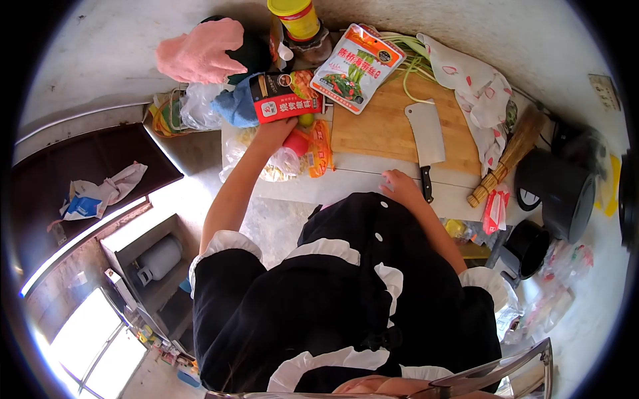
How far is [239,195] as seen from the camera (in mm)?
371

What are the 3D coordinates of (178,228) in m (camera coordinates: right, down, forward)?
(-1.603, 0.297, 1.801)

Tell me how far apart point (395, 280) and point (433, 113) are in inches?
18.60

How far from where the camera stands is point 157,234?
152.1 centimetres

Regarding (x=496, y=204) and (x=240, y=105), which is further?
(x=496, y=204)

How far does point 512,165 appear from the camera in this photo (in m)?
0.457

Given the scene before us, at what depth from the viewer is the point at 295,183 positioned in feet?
1.944

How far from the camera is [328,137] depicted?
520mm

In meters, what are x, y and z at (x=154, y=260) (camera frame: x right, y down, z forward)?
(-1.740, 0.597, 1.459)

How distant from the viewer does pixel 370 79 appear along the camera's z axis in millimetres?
428

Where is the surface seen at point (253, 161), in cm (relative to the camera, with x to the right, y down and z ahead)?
(-14.6, -8.2, 39.0)

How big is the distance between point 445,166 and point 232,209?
1.848 feet

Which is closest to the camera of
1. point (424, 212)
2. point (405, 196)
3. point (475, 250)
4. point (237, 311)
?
point (237, 311)

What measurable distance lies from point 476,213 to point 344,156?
0.518 m

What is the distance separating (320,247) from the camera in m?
0.253

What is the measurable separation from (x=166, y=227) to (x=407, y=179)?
2228 mm

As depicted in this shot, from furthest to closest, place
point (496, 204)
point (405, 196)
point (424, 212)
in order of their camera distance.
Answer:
point (496, 204), point (405, 196), point (424, 212)

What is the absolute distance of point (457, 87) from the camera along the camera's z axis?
0.390 meters

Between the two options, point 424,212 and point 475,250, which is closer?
point 424,212

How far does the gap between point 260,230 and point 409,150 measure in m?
1.445

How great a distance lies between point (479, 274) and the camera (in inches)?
10.18

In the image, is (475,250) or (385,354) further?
(475,250)

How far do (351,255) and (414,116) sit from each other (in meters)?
0.416
